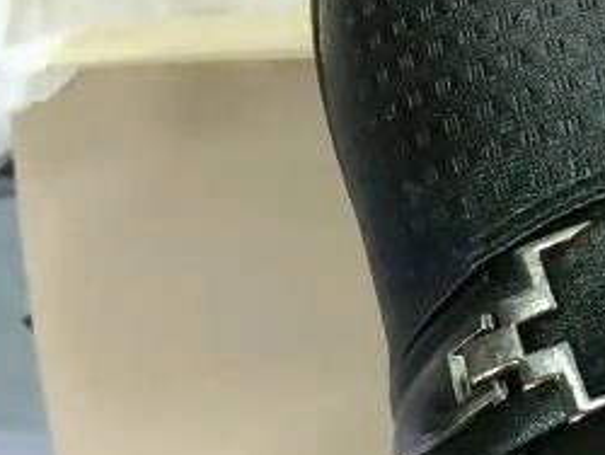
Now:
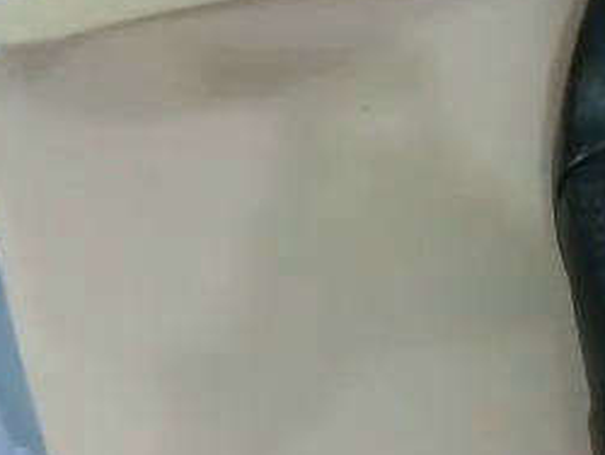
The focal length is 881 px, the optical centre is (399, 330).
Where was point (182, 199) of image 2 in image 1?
[219, 228]
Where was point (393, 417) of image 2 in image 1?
[383, 436]
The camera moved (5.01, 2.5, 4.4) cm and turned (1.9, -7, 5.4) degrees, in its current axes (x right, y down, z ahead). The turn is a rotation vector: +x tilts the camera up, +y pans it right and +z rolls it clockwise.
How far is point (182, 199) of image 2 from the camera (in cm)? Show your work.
Same point in image 1: (219, 228)
Lens distortion: small
With the camera's turn undone = (219, 228) rotated by (-1.9, 7, -5.4) degrees = (322, 271)
Parallax in x = 322 - 182 = 140 px
Pixels from centre = 322 - 399 = -77 px
Depth = (focal length × move right - pixels from centre × move ahead) / parallax = (881 × 5.01 - (-77) × 4.4) / 140 = (4413.81 - (-338.8)) / 140 = 4752.61 / 140 = 33.9 cm
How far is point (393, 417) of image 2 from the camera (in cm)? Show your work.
Same point in image 1: (383, 436)
Lens distortion: small
With the camera's turn undone = (383, 436) rotated by (-1.9, 7, -5.4) degrees = (503, 462)
Parallax in x = 503 - 393 = 110 px
Pixels from centre = 503 - 399 = 104 px
Depth = (focal length × move right - pixels from centre × move ahead) / parallax = (881 × 5.01 - 104 × 4.4) / 110 = (4413.81 - 457.6) / 110 = 3956.21 / 110 = 36.0 cm
